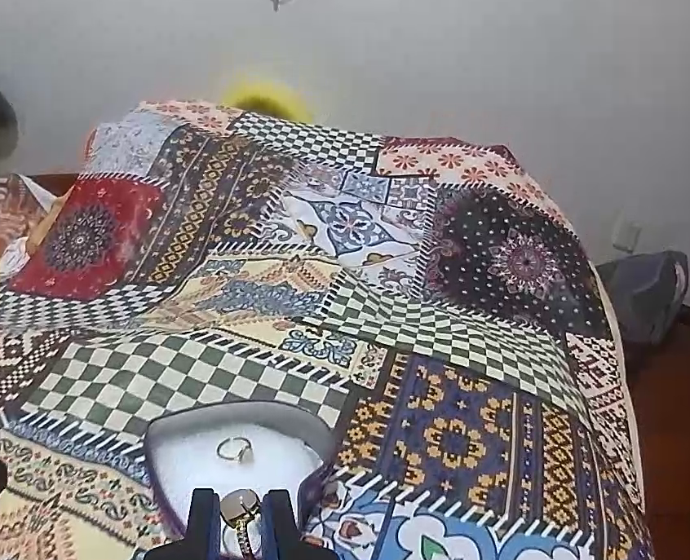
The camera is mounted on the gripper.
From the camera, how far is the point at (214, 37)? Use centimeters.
133.8
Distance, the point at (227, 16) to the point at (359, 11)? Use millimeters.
368
